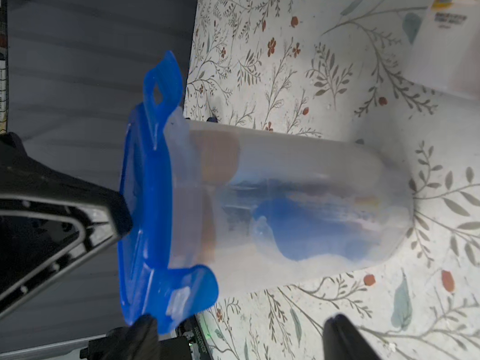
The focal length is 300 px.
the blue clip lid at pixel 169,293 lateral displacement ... Left: 2.6 centimeters
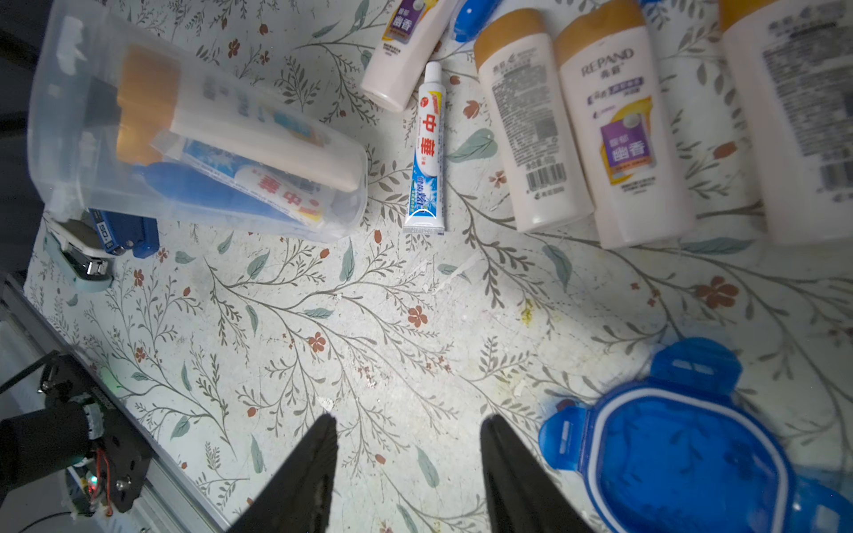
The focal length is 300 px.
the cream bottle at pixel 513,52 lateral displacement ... Right: 5.7 centimeters
